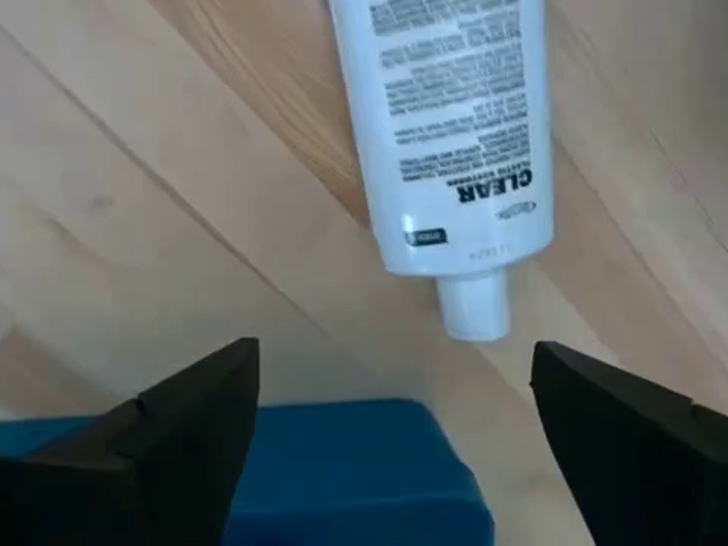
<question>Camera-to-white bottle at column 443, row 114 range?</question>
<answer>6.2 inches</answer>
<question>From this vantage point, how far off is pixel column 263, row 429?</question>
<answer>8.3 inches</answer>
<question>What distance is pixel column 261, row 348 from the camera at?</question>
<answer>8.7 inches</answer>
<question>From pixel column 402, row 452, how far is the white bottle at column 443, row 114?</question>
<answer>4.9 inches</answer>
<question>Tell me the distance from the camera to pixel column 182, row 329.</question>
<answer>8.5 inches</answer>
